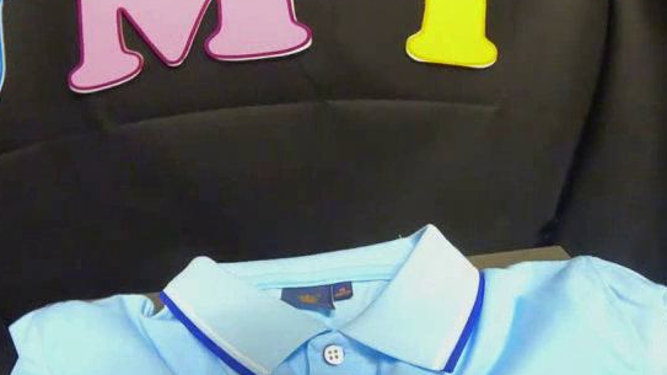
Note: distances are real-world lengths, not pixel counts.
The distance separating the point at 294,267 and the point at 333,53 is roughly 445 mm.
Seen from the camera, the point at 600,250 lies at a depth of 705 mm.
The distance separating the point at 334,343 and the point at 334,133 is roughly 495 mm.
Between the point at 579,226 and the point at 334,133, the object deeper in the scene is the point at 579,226.
